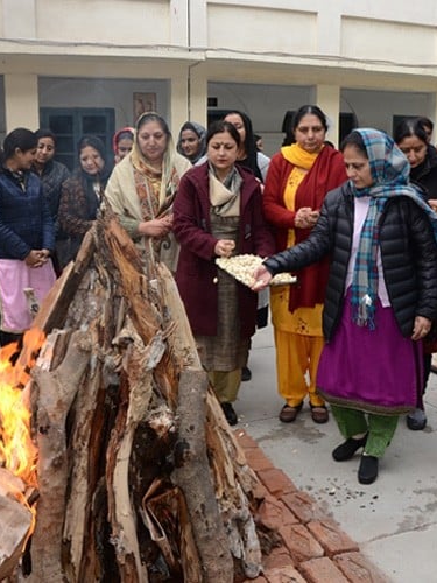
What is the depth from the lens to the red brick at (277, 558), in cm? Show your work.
Edge pixels: (263, 569), (294, 561)
True size parallel to the image plane ≈ 13.7 cm
Size in pixels = √((294 - 263)² + (569 - 561)²) = 32 px
Focal length ≈ 680 px
Depth = focal length · true size / size in pixels = 680 · 13.7 / 32 = 291.1 cm
